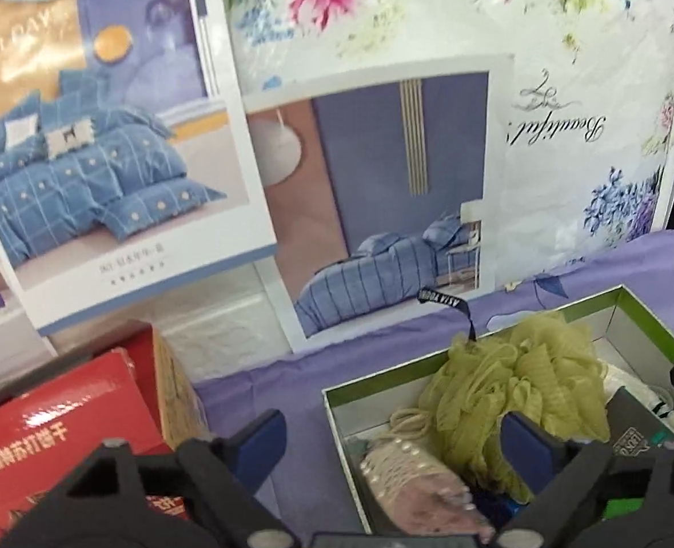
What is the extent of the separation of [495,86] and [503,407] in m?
0.206

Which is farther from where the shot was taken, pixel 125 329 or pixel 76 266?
pixel 125 329

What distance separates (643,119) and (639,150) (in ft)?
0.123

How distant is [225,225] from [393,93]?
0.138 metres

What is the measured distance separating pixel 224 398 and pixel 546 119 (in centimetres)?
37.9

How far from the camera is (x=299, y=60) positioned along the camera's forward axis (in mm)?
257

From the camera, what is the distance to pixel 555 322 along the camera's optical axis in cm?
24.2

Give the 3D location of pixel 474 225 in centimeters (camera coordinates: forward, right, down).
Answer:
(34.6, 11.5, -4.3)

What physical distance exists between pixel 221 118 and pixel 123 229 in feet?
0.317

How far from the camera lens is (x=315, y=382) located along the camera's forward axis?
37.2 cm

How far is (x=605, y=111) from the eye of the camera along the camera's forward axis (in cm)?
33.0

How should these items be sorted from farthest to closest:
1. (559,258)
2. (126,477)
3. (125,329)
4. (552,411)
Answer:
(559,258), (125,329), (552,411), (126,477)

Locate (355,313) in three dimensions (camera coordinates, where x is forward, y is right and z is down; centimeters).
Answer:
(38.5, 1.6, 3.5)

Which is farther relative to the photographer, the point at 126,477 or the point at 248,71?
the point at 248,71

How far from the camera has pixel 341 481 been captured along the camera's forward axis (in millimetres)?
295

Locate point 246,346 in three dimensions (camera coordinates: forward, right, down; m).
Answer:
(0.373, -0.082, 0.064)

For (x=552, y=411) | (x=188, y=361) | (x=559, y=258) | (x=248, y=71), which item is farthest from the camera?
(x=559, y=258)

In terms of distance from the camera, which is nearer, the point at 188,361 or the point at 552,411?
the point at 552,411

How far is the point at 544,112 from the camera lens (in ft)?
1.030

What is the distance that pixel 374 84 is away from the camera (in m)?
0.250

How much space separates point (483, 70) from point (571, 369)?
0.195m

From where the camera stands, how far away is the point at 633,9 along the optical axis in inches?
10.75

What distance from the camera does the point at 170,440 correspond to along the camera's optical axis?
0.236m
